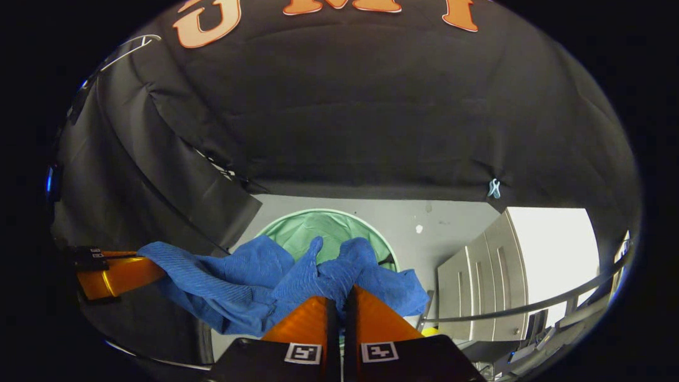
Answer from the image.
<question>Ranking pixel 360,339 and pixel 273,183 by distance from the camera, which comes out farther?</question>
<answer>The farther one is pixel 273,183.</answer>
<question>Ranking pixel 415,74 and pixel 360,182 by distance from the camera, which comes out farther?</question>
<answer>The farther one is pixel 360,182.</answer>
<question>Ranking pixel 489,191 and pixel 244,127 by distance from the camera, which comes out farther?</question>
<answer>The farther one is pixel 489,191.</answer>
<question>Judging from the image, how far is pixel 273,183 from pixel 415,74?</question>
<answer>It comes to 90.3 centimetres.</answer>
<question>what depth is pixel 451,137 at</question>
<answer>Depth: 77.7 centimetres.</answer>
